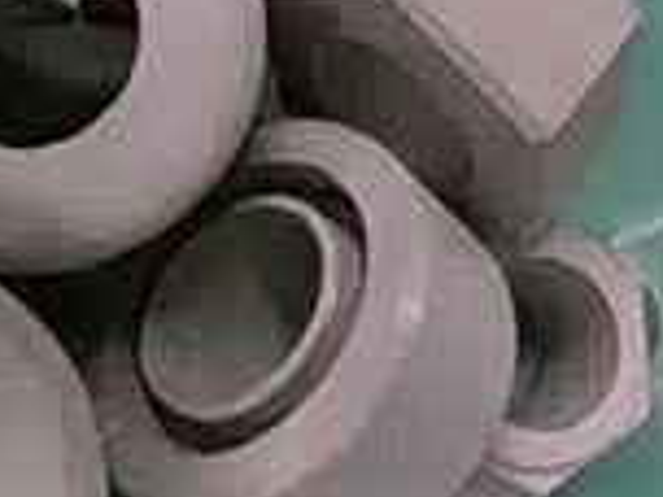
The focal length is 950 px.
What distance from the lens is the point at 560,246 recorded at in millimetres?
266

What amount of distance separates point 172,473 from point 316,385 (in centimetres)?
3.8

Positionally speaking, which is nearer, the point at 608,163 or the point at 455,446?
the point at 455,446

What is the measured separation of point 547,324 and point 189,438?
12.5 centimetres

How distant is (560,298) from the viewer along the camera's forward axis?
279 mm

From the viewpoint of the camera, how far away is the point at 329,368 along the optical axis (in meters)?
0.20

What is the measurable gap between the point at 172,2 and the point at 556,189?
0.10 meters

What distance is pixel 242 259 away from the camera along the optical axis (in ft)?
0.79

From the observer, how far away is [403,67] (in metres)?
0.22

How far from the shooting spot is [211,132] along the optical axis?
0.685ft

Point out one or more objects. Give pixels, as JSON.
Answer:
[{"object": "stepped ring", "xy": [447, 355]}]

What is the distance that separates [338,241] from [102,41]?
0.248 ft

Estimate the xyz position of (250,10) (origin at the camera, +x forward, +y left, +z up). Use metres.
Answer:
(0.212, 0.016, 0.051)

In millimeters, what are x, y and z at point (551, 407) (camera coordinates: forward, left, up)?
(280, -67, -49)

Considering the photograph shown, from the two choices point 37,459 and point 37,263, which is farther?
point 37,263

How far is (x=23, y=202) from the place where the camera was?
20.6cm

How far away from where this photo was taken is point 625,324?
0.879 feet

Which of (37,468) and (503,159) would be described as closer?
(37,468)
